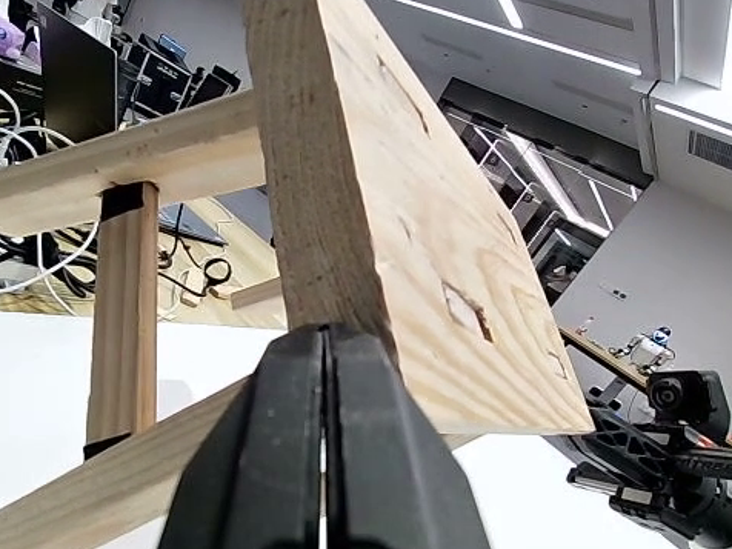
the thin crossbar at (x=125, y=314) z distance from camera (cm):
18.4
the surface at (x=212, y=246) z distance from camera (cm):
90.1
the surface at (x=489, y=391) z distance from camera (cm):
13.2
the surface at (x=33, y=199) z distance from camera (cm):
20.9
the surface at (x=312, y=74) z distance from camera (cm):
12.9
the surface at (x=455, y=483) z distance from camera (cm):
5.9
